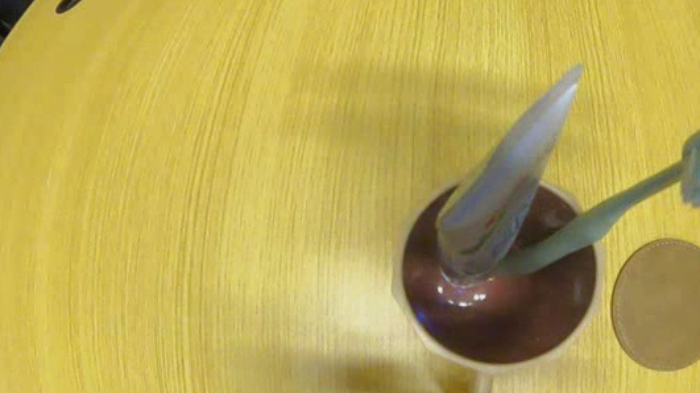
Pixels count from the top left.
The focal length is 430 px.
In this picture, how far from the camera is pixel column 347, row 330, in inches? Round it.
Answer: approx. 10 inches
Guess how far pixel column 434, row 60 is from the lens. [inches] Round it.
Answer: approx. 12 inches
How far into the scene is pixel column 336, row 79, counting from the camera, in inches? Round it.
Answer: approx. 12 inches
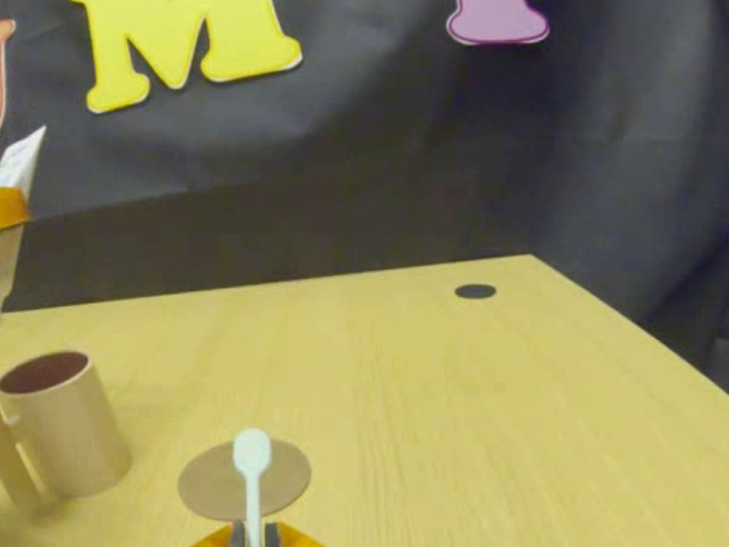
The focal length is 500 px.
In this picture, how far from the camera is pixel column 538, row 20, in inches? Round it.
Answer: approx. 23 inches
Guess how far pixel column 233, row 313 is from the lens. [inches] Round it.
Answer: approx. 25 inches
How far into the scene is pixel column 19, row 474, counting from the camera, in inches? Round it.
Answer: approx. 9 inches
